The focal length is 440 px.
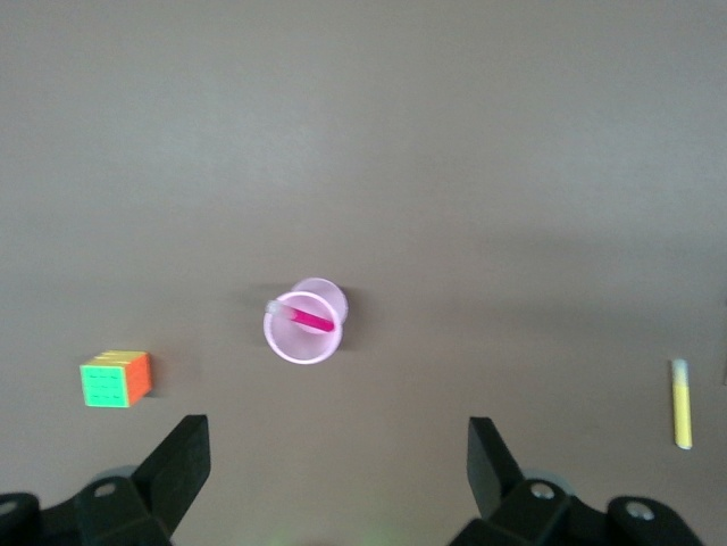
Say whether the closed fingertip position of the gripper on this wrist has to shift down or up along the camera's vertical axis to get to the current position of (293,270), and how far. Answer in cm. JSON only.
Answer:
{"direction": "up", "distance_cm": 7.3}

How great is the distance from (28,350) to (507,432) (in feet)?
2.36

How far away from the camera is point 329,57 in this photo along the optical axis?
55.0 cm

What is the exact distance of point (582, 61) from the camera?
533mm

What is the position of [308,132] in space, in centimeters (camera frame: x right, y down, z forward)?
(-7.5, -18.8, 57.0)

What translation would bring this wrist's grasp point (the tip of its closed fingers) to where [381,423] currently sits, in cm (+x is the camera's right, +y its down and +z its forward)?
(3.2, 15.1, 48.0)

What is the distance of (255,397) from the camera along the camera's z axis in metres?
0.65

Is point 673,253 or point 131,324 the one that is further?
point 131,324

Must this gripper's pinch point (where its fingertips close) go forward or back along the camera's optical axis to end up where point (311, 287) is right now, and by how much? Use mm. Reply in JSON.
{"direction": "forward", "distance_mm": 397}

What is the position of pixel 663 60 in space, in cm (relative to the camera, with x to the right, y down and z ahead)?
(36.0, -26.2, 52.8)

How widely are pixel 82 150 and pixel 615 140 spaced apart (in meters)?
0.70

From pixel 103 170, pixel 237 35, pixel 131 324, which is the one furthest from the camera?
pixel 131 324

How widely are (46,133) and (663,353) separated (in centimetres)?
89.4

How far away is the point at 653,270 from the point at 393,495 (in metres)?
0.49

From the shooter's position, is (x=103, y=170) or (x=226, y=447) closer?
(x=103, y=170)

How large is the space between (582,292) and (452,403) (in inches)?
9.24

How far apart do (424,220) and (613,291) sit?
0.897ft

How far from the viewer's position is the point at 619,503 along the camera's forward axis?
0.328 feet

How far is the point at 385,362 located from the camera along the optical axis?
625mm

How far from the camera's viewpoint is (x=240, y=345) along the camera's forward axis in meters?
0.63

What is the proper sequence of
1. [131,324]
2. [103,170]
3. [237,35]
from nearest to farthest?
1. [237,35]
2. [103,170]
3. [131,324]

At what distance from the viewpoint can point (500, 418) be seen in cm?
63.2

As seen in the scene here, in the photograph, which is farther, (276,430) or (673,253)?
(276,430)

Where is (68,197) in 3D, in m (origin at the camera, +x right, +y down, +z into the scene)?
(-0.413, -0.112, 0.606)

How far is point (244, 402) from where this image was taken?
65.1 centimetres

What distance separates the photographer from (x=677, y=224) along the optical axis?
0.57 metres

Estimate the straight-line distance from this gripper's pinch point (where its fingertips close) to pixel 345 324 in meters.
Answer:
0.45
